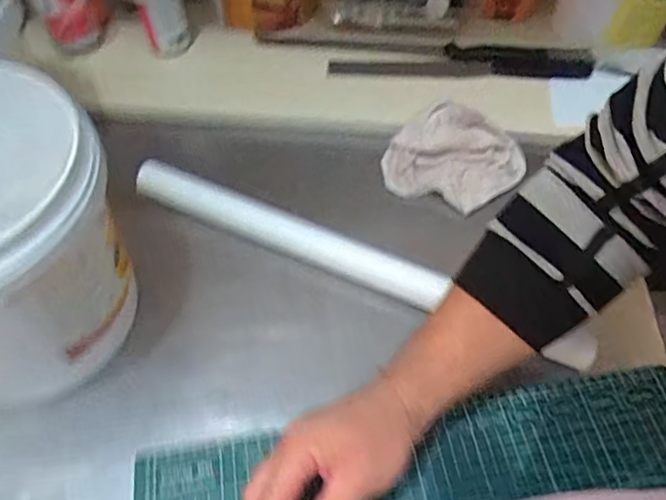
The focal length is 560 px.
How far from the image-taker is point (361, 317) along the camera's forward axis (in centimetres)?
52.2

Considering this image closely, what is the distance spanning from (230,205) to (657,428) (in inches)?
16.70

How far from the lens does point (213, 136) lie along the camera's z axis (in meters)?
0.653

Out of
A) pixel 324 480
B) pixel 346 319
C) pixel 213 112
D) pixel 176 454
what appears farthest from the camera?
pixel 213 112

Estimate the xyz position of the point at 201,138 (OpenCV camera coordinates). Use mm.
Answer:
(-153, -130, 663)

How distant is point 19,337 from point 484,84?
1.859 feet

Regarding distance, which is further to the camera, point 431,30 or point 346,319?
point 431,30

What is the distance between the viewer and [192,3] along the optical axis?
72.9 centimetres

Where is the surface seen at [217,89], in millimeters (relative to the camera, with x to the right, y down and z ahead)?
(-134, -187, 663)

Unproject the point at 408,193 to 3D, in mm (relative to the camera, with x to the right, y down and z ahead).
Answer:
(82, -61, 604)

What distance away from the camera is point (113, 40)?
2.363 ft

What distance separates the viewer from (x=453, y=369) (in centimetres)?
36.7

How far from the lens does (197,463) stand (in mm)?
429

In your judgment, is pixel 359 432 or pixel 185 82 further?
pixel 185 82

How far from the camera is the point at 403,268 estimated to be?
1.686 ft

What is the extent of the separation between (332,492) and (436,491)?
11.0cm

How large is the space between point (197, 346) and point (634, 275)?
1.232 ft

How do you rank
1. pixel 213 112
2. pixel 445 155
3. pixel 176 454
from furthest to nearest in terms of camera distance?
pixel 213 112
pixel 445 155
pixel 176 454

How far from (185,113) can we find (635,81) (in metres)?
0.484

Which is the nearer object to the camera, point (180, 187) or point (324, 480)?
point (324, 480)

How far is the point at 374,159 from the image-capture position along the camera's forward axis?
2.220ft

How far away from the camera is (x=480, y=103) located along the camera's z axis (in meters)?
0.707

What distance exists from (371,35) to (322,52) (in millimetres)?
70
